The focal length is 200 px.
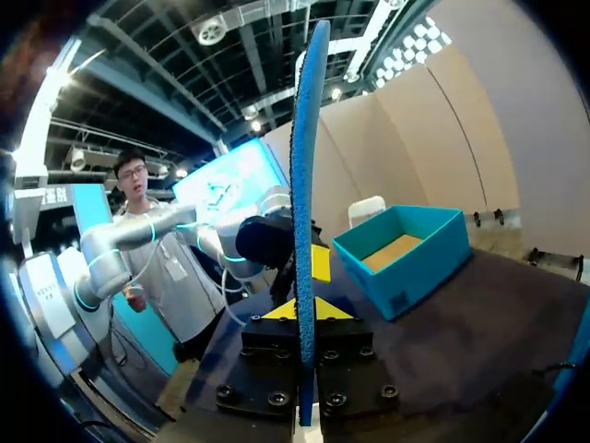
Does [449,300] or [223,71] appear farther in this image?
[223,71]

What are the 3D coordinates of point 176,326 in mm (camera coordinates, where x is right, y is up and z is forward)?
(-642, -484, 694)

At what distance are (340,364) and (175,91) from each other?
19.781 ft

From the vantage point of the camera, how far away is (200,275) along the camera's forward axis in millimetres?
888

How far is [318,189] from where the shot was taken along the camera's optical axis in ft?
6.671

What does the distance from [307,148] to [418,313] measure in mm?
442

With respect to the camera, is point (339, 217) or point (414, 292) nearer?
point (414, 292)

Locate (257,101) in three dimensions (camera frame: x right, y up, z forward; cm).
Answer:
(-158.0, 388.5, 501.2)

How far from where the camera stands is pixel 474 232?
1.536 meters

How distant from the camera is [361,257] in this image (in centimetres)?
74.3

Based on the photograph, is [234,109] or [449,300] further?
[234,109]

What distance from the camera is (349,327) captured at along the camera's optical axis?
0.249ft

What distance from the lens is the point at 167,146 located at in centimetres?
470.8

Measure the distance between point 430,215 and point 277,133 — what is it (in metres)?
1.855

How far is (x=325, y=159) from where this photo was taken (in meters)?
1.973

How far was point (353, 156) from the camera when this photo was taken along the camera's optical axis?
77.43 inches

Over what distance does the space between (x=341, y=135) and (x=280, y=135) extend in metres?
0.658
